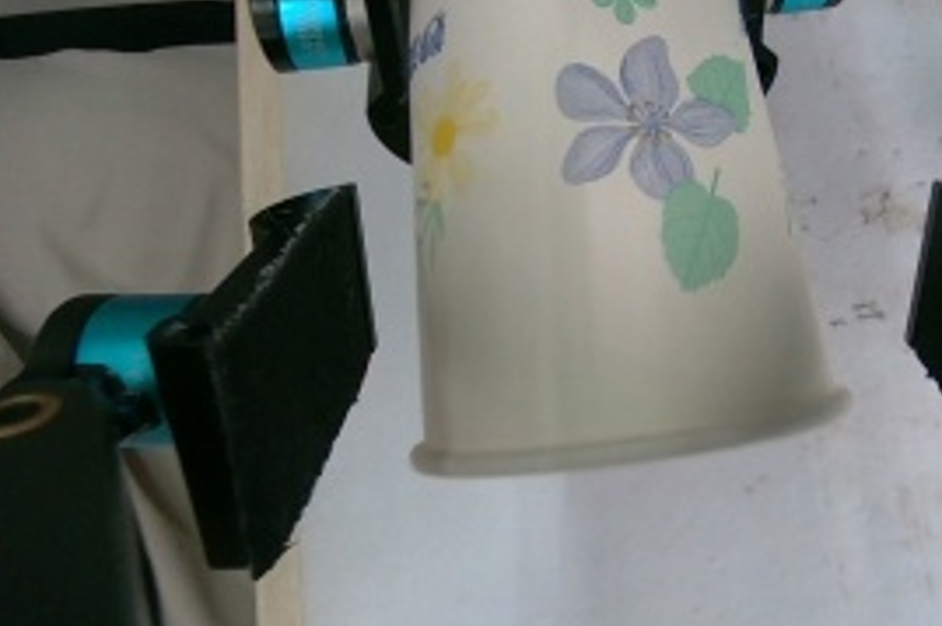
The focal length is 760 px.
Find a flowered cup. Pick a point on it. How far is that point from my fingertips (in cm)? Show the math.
Where the fingertips would meet: pixel (640, 316), depth ≈ 11.2 cm
Flowered cup: pixel (621, 323), depth ≈ 9.3 cm
Forward = object depth - fingertip depth = 9.3 - 11.2 = -1.9 cm
Right of the fingertips ≈ -0.4 cm
Down from the fingertips ≈ 0.0 cm
Distance = √(forward² + right² + down²) = √((-1.9)² + (-0.4)² + 0.0²) = 1.9 cm
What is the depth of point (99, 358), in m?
0.076
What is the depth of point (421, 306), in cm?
10.1
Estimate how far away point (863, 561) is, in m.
0.202
